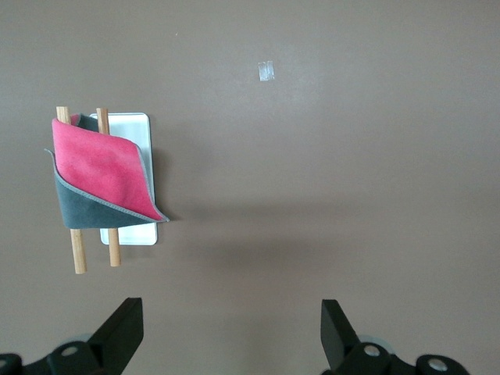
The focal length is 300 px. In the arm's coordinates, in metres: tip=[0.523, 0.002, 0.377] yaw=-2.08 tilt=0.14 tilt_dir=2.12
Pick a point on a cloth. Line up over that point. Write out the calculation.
Cloth: at (103, 187)
Spot straight below the gripper: (260, 181)
Offset right in the image: about -0.224 m
Offset up in the image: about 0.015 m
Image right, in the arm's axes = (cos(yaw), sin(yaw)) = (cos(-2.08), sin(-2.08)) = (-0.487, -0.873)
Image up, in the arm's axes = (-sin(yaw), cos(yaw)) = (0.873, -0.487)
Move = offset right * image right + offset up * image up = -0.224 * (-0.487, -0.873) + 0.015 * (0.873, -0.487) = (0.122, 0.188) m
Target = tip + move = (0.523, 0.002) + (0.122, 0.188) = (0.645, 0.190) m
Length of the move = sqrt(0.122^2 + 0.188^2) = 0.224 m
Already lined up (within 0.02 m)? 0.224 >= 0.02, so no
